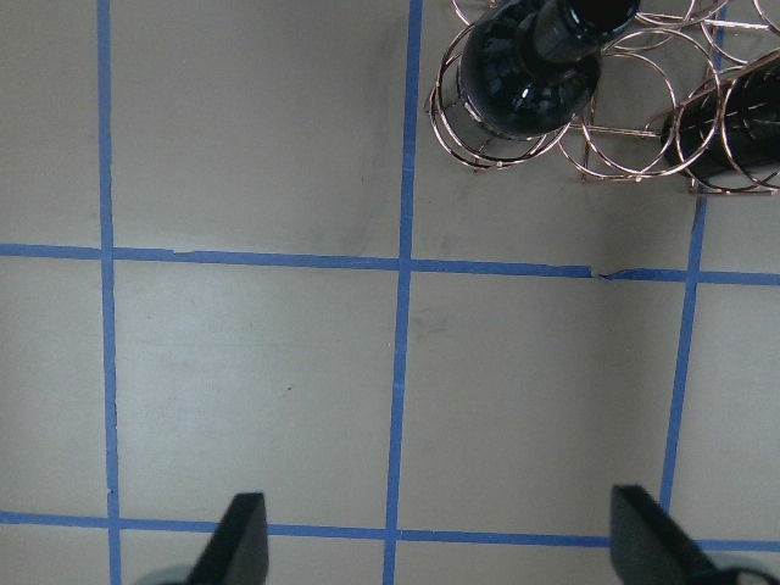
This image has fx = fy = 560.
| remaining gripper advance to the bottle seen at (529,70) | 122 mm. |
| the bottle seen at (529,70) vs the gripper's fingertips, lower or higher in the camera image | Higher. |
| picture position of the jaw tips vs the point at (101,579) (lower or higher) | Higher. |
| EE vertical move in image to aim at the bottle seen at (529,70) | Up. |
